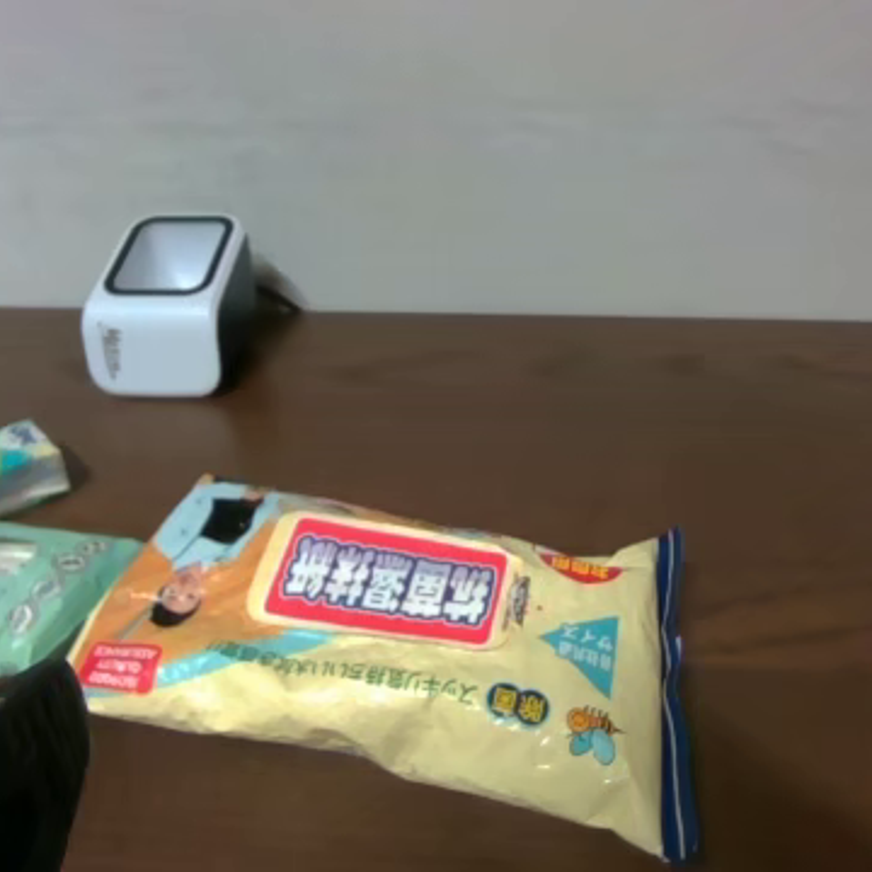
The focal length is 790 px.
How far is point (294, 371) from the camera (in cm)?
52.7
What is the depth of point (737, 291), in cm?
57.4
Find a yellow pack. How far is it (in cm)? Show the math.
Location: (313, 621)
Edges: (140, 559), (677, 696)
Size in the image = sqrt((677 - 140)^2 + (696 - 559)^2) = 554 px
Physical size ≈ 19.8 cm
Depth = focal length * physical size / size in the image = 790 * 19.8 / 554 = 28.2 cm
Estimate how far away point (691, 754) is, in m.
0.271
